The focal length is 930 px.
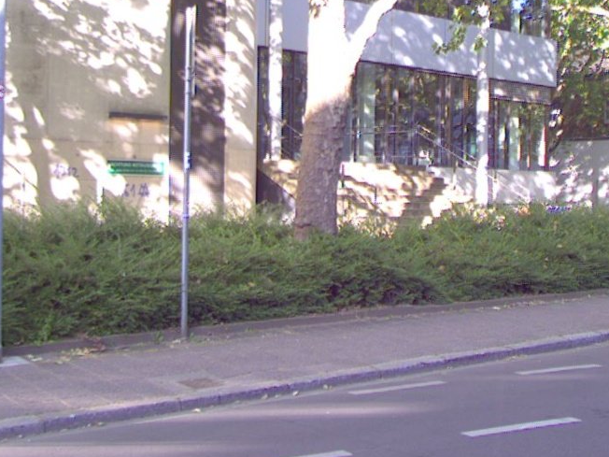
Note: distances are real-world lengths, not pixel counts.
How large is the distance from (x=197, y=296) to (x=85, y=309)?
46.0 inches

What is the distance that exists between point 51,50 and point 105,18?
1277mm

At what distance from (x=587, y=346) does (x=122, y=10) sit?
11352 mm

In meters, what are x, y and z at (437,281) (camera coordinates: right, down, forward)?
(1.72, 0.66, 12.06)

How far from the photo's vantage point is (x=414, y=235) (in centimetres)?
1389

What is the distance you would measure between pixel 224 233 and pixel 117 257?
213 cm

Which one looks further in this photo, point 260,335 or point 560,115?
point 560,115

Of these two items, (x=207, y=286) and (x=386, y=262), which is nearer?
(x=207, y=286)

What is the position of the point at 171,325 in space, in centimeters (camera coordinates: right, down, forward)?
(-135, 94, 944)

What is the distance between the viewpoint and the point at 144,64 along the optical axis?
1811cm

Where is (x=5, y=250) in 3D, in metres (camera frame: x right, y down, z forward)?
(-3.15, 0.23, 9.80)

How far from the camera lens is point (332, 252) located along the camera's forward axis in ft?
36.5

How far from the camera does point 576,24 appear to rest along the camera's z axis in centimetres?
3798

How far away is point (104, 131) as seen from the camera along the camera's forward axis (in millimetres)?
17621

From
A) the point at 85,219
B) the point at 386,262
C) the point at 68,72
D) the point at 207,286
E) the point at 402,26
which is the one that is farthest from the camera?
the point at 402,26

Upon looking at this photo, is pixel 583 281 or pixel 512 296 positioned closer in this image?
pixel 512 296

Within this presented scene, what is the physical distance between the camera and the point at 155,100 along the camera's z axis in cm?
1825

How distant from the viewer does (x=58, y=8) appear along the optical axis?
16.9 metres

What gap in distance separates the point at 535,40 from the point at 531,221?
19349 mm

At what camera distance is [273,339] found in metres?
9.35

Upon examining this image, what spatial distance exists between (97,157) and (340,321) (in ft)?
28.0

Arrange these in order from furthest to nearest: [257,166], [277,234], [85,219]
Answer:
[257,166]
[277,234]
[85,219]

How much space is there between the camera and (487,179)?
26190 millimetres
